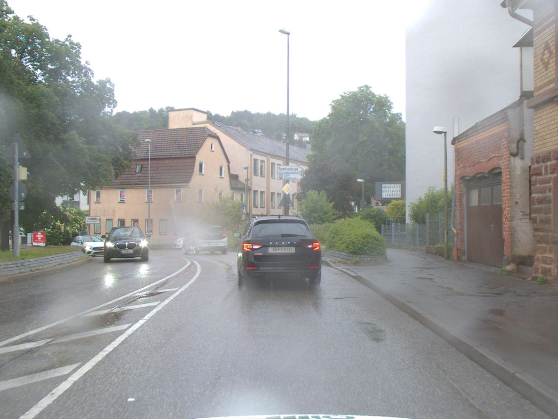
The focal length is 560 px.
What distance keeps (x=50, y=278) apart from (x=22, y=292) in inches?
144

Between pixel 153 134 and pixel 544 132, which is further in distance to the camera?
pixel 153 134

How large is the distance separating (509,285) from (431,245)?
1050 cm

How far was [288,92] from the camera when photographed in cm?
2886

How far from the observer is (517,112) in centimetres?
1319

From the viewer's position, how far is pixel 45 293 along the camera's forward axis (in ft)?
37.6

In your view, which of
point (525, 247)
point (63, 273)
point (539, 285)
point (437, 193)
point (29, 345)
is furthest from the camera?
point (437, 193)

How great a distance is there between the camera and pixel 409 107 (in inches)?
1151

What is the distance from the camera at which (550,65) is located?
11.3m

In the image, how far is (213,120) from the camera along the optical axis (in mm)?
71120

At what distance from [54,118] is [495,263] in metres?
20.8

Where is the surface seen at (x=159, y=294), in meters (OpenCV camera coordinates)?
(-2.28, 1.55, 10.81)

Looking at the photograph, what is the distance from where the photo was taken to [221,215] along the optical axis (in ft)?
189

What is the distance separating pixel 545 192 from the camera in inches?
450

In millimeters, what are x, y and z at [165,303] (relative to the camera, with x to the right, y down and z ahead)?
(-1938, 1526, 9662)

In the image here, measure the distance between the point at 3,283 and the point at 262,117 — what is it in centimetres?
1719

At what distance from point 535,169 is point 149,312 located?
8.39 metres

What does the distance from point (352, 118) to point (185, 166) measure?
1846 cm

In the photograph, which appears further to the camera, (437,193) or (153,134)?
(153,134)

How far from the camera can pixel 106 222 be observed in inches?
2404

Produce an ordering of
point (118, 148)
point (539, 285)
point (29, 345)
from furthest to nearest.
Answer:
point (118, 148), point (539, 285), point (29, 345)

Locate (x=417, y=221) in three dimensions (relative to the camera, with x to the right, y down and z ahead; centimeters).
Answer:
(661, 53, 2685)

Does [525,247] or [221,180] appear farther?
[221,180]
